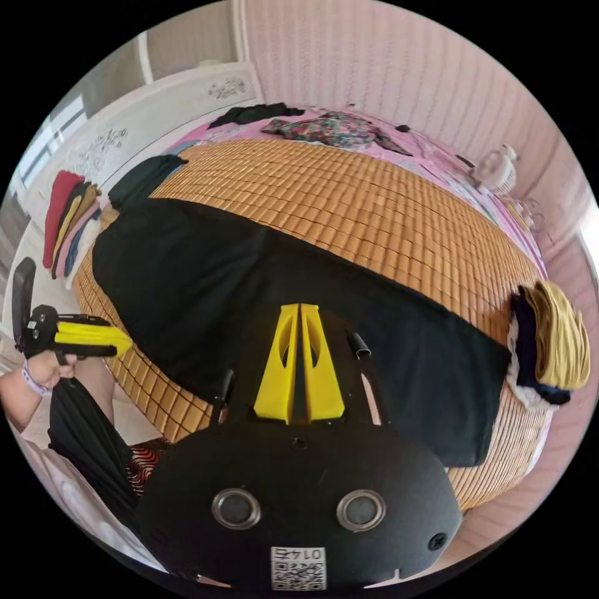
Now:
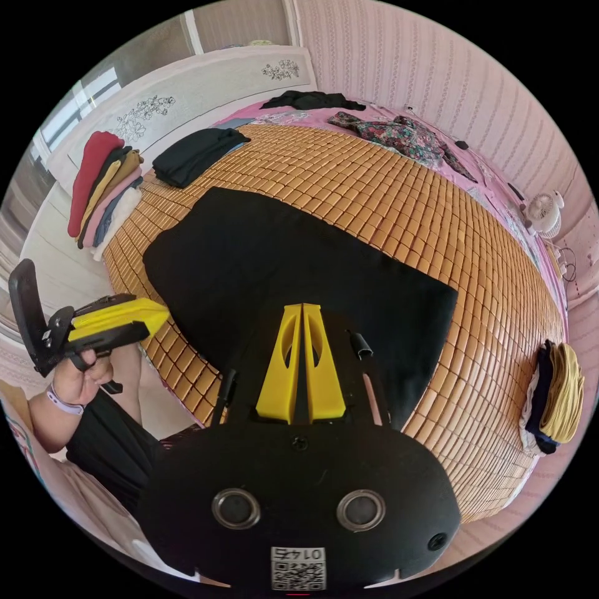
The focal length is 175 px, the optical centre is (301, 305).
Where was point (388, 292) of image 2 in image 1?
[278, 261]
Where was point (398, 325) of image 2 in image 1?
[289, 289]
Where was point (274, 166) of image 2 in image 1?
[201, 180]
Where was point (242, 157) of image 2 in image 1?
[178, 178]
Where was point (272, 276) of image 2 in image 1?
[179, 268]
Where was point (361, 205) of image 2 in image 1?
[268, 196]
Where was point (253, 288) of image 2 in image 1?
[165, 280]
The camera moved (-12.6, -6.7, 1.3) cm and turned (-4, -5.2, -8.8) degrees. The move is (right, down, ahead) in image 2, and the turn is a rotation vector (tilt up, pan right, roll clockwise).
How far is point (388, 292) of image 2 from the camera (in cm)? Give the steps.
Same point in image 1: (278, 261)
Lens distortion: too large to triangulate
Depth: about 23.7 cm
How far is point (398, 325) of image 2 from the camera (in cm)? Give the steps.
Same point in image 1: (289, 289)
Lens distortion: too large to triangulate
Depth: about 22.3 cm
